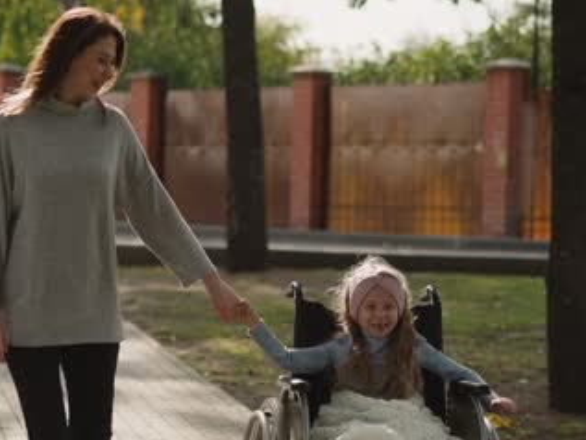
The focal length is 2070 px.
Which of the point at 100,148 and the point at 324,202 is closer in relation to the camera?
the point at 100,148

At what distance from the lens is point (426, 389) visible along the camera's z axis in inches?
264

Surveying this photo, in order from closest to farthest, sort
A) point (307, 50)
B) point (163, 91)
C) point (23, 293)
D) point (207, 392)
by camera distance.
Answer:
point (23, 293) → point (207, 392) → point (163, 91) → point (307, 50)

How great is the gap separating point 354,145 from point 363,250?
5100 mm

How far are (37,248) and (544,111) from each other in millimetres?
25001

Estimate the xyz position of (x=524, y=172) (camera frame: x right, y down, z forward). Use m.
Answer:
(3.46, -0.71, 31.02)

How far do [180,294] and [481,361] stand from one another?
633 cm

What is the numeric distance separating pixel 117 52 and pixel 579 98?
19.0 ft

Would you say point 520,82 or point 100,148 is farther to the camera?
point 520,82

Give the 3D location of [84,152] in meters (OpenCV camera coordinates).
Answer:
(-0.64, -0.21, 6.32)

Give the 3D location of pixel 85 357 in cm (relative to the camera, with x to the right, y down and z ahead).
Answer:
(-64, 43, 640)

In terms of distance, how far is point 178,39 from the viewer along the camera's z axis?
48.2 meters

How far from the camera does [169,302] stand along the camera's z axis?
19461 mm

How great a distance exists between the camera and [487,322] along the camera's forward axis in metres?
17.7

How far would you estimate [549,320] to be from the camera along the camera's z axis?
1205 centimetres

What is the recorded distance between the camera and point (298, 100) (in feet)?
110

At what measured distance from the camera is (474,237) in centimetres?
3106

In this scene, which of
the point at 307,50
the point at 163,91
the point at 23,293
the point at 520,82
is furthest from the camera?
the point at 307,50

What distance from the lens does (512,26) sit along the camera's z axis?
41594 millimetres

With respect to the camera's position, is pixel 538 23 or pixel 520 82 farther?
pixel 538 23

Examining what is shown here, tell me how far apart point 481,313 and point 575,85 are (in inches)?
284

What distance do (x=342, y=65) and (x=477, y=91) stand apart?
5.93m

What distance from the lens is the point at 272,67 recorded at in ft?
182
